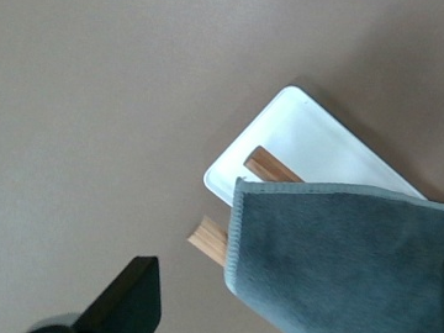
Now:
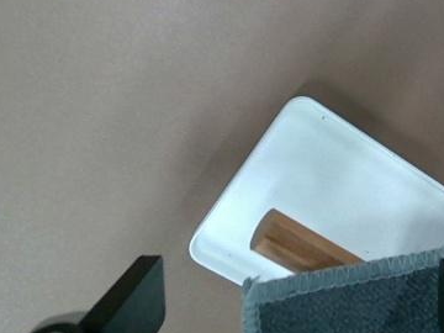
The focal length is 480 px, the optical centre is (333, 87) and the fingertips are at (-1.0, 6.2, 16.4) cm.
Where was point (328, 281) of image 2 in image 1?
[284, 189]
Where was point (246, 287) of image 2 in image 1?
[238, 183]
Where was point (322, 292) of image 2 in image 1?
[279, 194]
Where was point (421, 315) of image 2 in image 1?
[334, 217]
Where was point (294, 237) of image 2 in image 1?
[269, 162]
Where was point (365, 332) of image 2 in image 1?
[300, 220]
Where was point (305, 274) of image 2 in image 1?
[271, 183]
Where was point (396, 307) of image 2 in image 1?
[320, 210]
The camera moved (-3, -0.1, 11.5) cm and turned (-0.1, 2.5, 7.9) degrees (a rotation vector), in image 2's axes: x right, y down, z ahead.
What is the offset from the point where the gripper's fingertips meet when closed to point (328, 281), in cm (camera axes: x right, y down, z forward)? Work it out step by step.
Same point in image 1: (284, 189)
Lens distortion: small
With the camera's turn undone = (284, 189) rotated by (0.1, -2.5, -7.9) degrees = (277, 196)
Shift in y = 196 - 281 = -85 px
Pixels from centre = 196 - 87 = 109 px
Depth = (focal length * move down - pixels from centre * move ahead) / shift = (480 * (-0.1) - 109 * 11.5) / (-85) = (-48 - 1253.5) / (-85) = -1301.5 / (-85) = 15.3 cm
Right of the camera = (x - centre x) * depth / focal length = (328 - 333) * 15.3 / 480 = -0.2 cm
Down from the camera = (y - centre y) * depth / focal length = (281 - 87) * 15.3 / 480 = 6.2 cm
From the fingertips = (right, down, depth) - fingertips = (-0.2, 6.2, 15.3) - (-1.0, 6.2, 16.4) = (0.8, 0.0, -1.1) cm
Between the fingers? yes
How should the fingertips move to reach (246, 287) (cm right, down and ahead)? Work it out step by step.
Same point in image 1: (238, 183)
Lens distortion: small
With the camera's turn undone = (238, 183) rotated by (0.1, -2.5, -7.9) degrees = (230, 197)
Shift in y = 197 - 287 = -90 px
Pixels from centre = 197 - 87 = 110 px
Depth = (focal length * move down - pixels from centre * move ahead) / shift = (480 * (-0.1) - 110 * 11.5) / (-90) = (-48 - 1265) / (-90) = -1313 / (-90) = 14.6 cm
Right of the camera = (x - centre x) * depth / focal length = (246 - 333) * 14.6 / 480 = -2.6 cm
Down from the camera = (y - centre y) * depth / focal length = (287 - 87) * 14.6 / 480 = 6.1 cm
From the fingertips = (right, down, depth) - fingertips = (-2.6, 6.1, 14.6) - (-1.0, 6.2, 16.4) = (-1.6, -0.1, -1.8) cm
Between the fingers? yes
